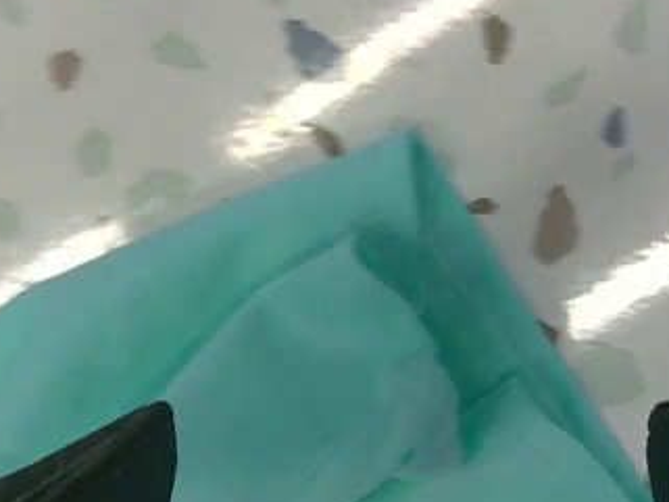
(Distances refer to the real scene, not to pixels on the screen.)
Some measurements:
The distance of point <649, 307> from point <238, 492> is about 13.5cm.
The distance of point <63, 407> from point <284, 373> is about 6.7cm.
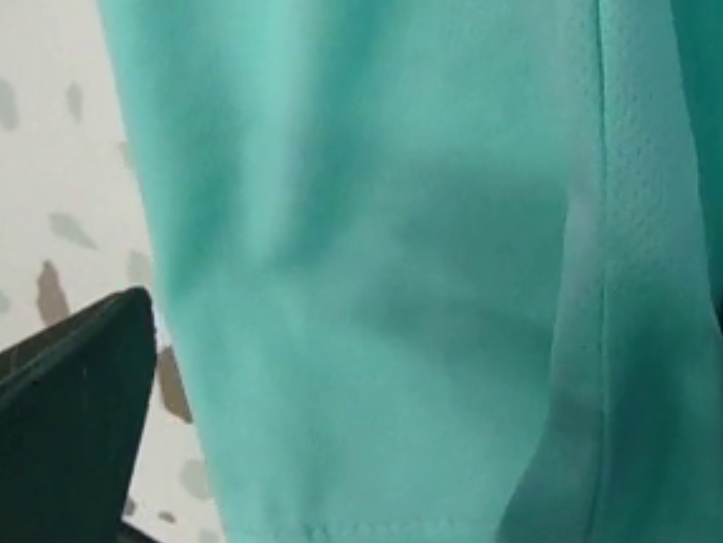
The distance of point <254, 263> from point <304, 165> is about 2.5cm.
The distance of point <365, 203> from point <673, 352> is about 5.7cm.
